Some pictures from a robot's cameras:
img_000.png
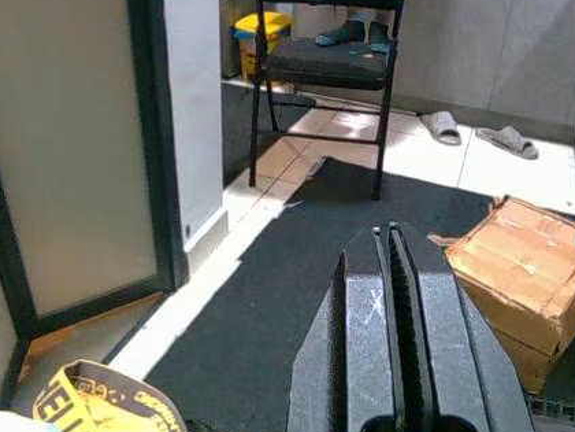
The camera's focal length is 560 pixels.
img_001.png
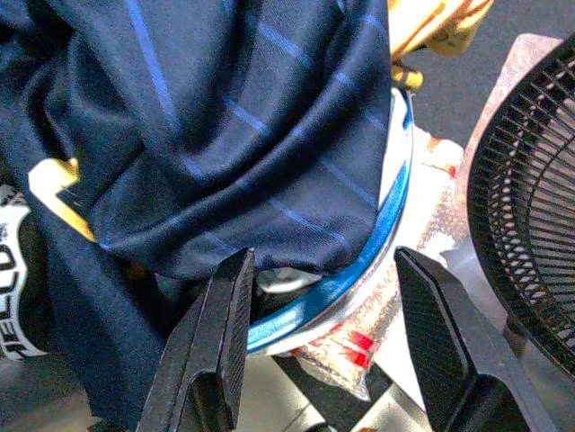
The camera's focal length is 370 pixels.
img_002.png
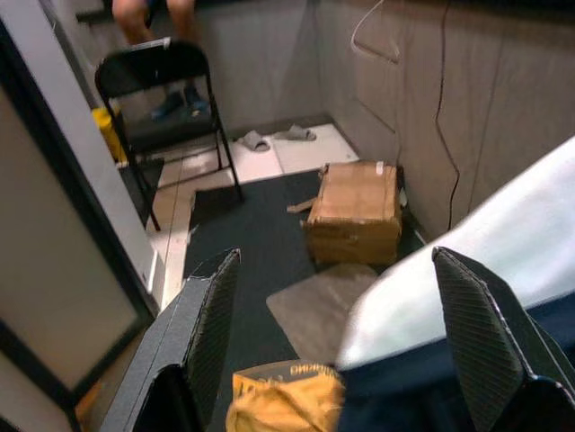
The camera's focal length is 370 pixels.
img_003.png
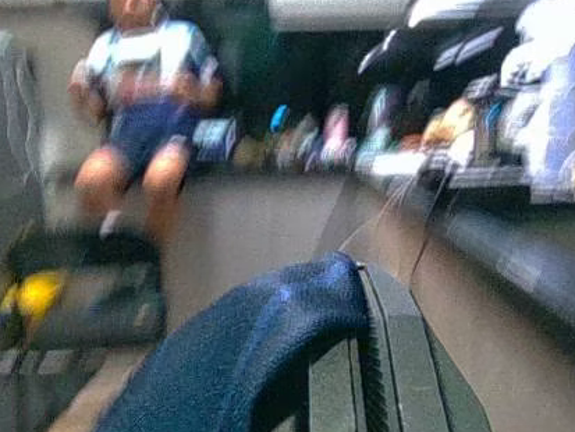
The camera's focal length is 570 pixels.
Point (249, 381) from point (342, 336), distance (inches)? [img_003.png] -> 0.7 in.
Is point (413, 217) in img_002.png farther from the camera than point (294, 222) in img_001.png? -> Yes.
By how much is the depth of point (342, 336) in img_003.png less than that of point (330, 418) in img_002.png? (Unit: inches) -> 9.6 in.
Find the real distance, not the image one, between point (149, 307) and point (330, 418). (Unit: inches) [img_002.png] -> 34.3 in.
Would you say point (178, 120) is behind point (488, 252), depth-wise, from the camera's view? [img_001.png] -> No.
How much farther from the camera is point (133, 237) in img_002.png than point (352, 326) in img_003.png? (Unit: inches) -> 38.5 in.
